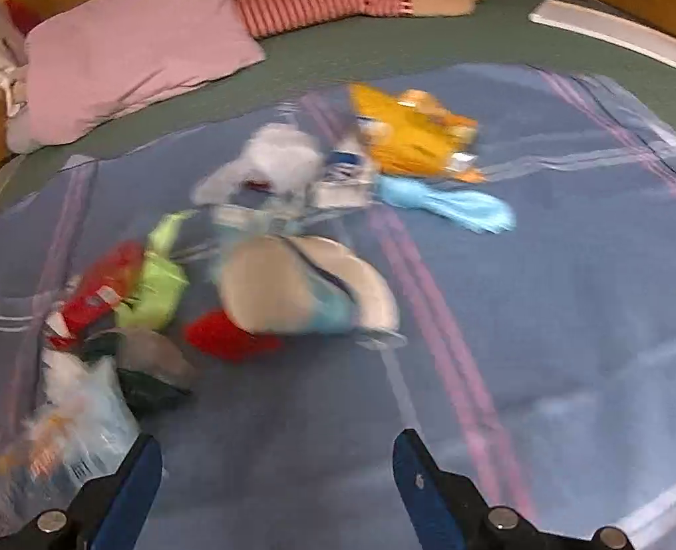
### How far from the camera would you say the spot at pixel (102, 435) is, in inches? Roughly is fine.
That's 8in.

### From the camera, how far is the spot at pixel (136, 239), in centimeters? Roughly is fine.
I'd estimate 38cm.

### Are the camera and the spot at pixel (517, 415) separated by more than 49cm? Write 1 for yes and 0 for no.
0

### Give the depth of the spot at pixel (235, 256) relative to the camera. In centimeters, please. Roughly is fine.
I'd say 22cm.

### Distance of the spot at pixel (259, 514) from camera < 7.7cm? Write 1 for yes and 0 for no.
0

